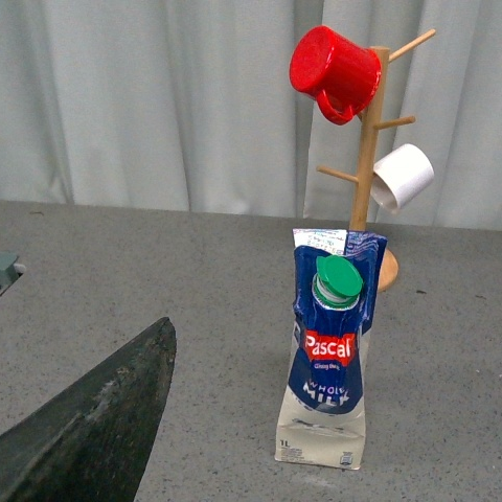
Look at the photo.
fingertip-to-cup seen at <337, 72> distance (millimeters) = 363
